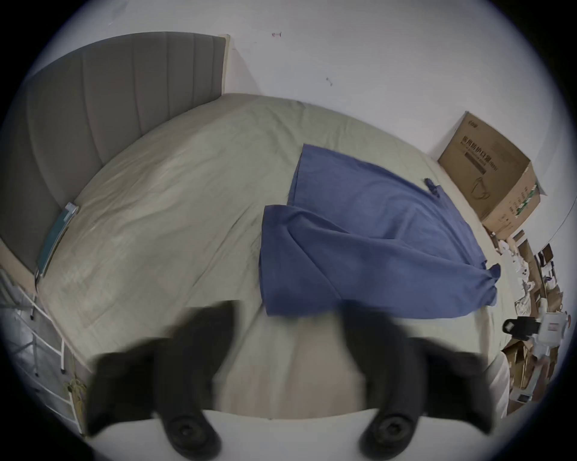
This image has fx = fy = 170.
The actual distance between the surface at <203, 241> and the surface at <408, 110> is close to 120.8 cm.
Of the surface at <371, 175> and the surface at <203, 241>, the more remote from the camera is the surface at <371, 175>.
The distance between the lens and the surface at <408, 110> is 68.3 cm.
